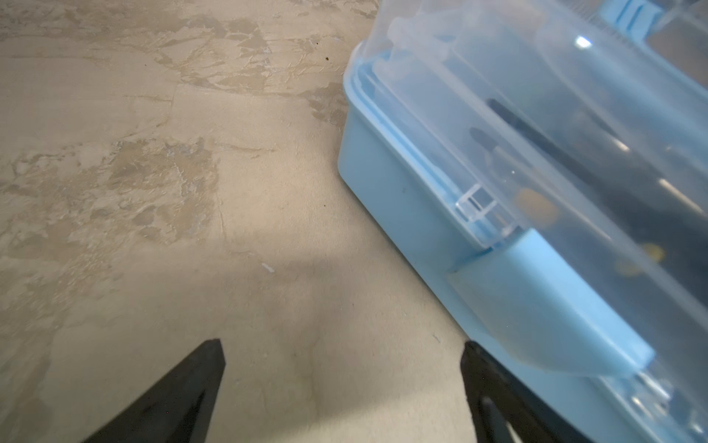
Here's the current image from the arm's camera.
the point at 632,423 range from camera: 10.2 cm
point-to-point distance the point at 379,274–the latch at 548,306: 9.6 cm
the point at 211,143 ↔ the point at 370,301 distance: 16.5 cm
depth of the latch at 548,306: 9.1 cm
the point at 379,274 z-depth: 17.3 cm
